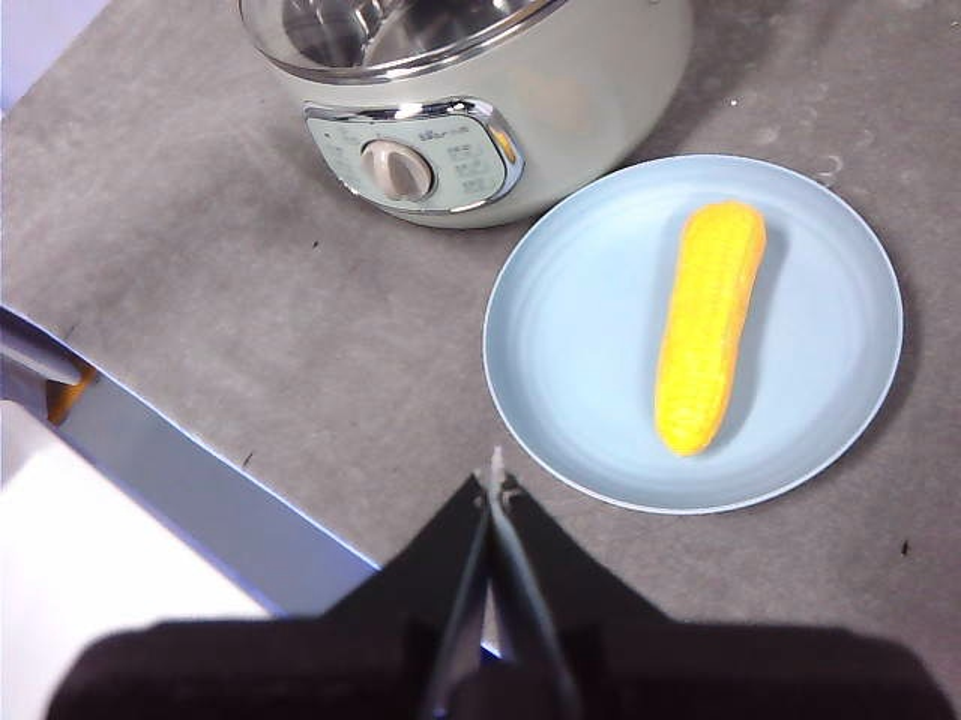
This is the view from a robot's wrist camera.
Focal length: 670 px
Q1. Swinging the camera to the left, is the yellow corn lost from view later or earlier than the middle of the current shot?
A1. earlier

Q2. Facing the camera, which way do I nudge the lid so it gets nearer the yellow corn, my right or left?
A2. left

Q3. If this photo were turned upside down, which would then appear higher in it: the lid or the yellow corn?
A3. the yellow corn

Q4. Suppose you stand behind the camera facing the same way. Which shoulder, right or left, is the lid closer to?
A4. left

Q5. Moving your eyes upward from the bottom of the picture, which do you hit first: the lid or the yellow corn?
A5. the yellow corn

